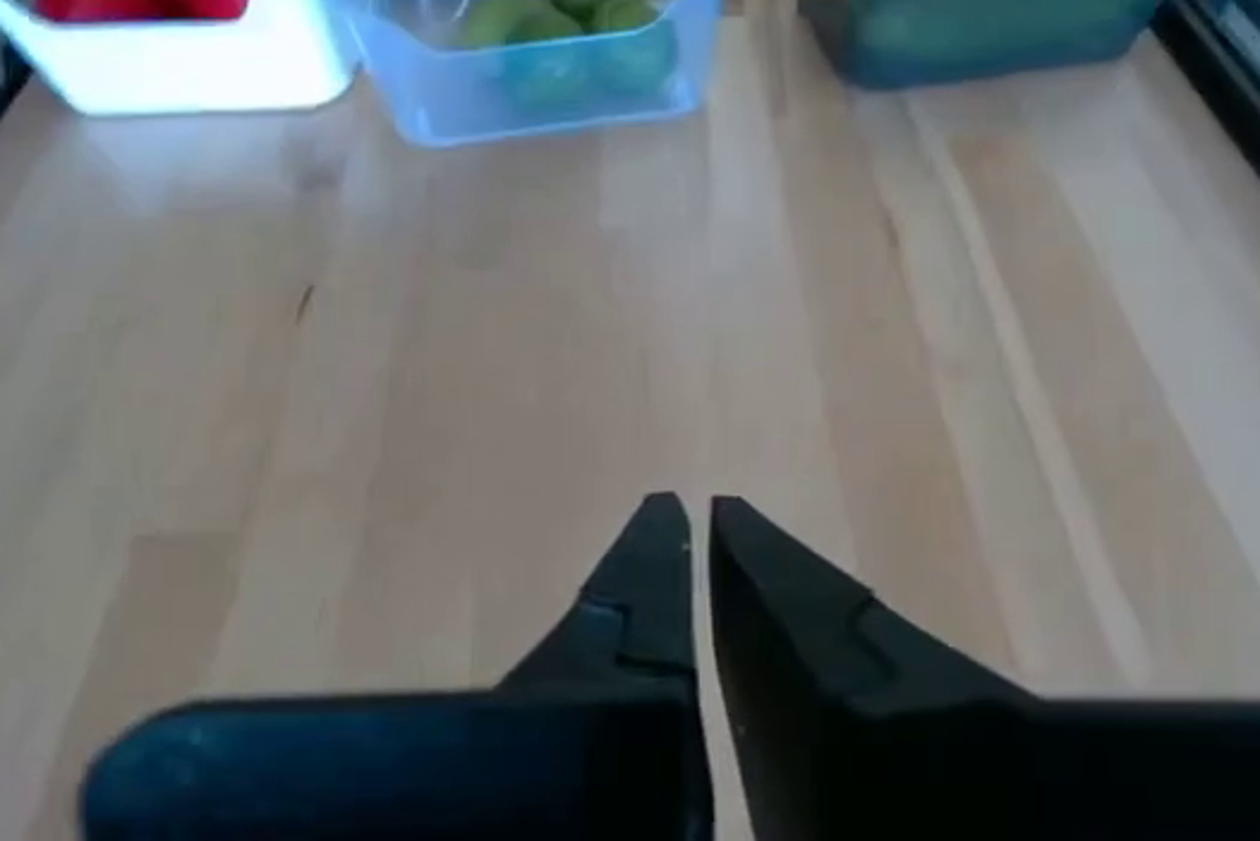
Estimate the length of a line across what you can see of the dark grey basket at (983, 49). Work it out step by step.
Real span ≈ 18.0 cm
Opposite edges: (815, 33), (1139, 33)
Span in the image = 1139 - 815 = 324 px
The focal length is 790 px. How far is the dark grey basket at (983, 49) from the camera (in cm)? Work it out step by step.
Depth = focal length · real span / span in the image = 790 · 18.0 / 324 = 43.9 cm
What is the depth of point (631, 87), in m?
0.432
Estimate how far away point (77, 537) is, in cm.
31.1
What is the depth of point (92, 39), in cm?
42.7
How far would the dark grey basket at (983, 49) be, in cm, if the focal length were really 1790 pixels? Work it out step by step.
Depth = focal length · real span / span in the image = 1790 · 18.0 / 324 = 99.4 cm
